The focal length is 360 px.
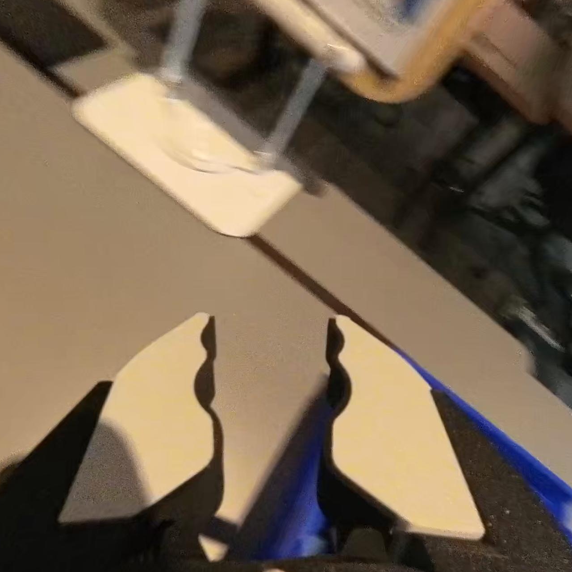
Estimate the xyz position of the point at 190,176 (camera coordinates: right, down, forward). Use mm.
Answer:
(-109, -118, 432)

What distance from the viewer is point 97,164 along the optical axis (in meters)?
0.39

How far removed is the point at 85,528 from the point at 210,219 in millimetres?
379

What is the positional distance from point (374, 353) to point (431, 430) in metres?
0.03

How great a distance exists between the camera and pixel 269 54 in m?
2.17

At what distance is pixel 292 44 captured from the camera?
7.674ft

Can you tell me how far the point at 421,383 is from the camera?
9.0 centimetres

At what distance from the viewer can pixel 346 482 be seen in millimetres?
63

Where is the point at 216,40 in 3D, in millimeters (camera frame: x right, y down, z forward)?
(-357, -1206, 2047)

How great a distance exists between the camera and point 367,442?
7.1 centimetres

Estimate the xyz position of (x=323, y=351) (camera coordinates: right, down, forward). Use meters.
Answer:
(0.041, 0.077, 0.386)

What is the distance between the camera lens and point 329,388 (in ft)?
0.33

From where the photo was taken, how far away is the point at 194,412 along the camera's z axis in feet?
0.25

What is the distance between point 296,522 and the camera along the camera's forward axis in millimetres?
235
